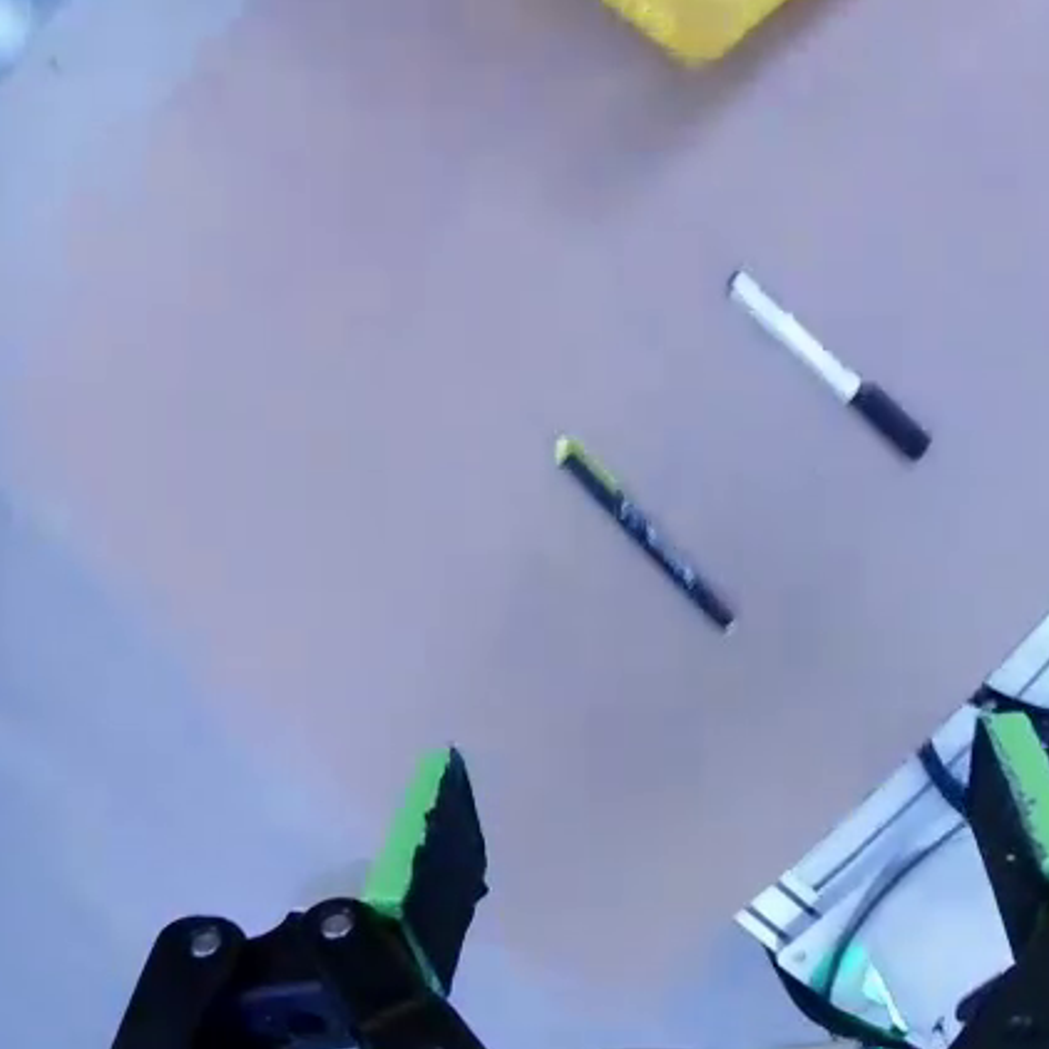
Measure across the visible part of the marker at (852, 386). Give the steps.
Actual span ≈ 13.6 cm
Edges: (732, 276), (923, 450)
Span in the image = √((923 − 732)² + (450 − 276)²) = 258 px
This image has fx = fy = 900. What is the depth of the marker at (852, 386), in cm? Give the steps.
Depth = focal length × actual span / span in the image = 900 × 13.6 / 258 = 47.4 cm
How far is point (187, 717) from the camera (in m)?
0.594
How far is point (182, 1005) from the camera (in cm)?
8.1
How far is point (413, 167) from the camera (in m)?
0.462
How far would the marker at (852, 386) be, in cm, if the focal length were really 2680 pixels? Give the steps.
Depth = focal length × actual span / span in the image = 2680 × 13.6 / 258 = 141.3 cm
